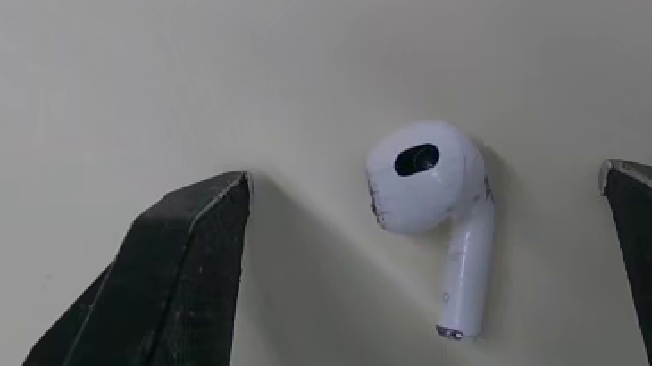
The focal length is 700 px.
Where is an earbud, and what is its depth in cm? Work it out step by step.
Location: (427, 175)
Opposite edges: (414, 126), (465, 338)
Apparent span = √((465 - 414)² + (338 - 126)²) = 218 px
Physical span ≈ 3.1 cm
Distance = focal length · physical span / apparent span = 700 · 3.1 / 218 = 10.0 cm
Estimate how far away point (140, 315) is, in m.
0.064
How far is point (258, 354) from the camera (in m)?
0.102
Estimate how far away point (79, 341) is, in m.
0.063
